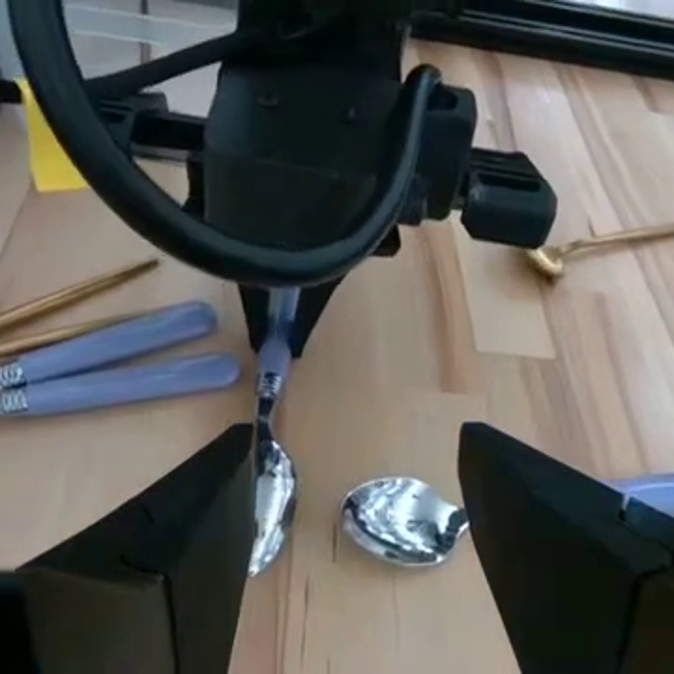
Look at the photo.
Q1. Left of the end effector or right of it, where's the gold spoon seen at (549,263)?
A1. Right.

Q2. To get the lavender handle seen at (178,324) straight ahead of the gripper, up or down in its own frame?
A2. Down.

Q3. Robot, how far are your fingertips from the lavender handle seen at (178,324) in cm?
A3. 17.6 cm.

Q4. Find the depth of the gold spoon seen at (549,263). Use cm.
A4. 32.6 cm.

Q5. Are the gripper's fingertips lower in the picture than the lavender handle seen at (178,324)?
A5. Yes.

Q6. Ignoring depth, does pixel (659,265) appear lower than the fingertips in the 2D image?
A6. No.

